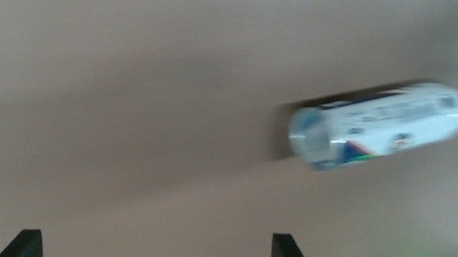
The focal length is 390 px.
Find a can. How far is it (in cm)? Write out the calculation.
Location: (337, 134)
Endpoints: (374, 93), (387, 153)
Size in pixels = √((387 − 374)² + (153 − 93)²) = 61 px
Physical size ≈ 7.3 cm
Distance from the camera = focal length × physical size ÷ size in pixels = 390 × 7.3 ÷ 61 = 46.7 cm
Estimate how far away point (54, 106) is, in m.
0.36
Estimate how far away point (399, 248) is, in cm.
66.4
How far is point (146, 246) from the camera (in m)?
0.46
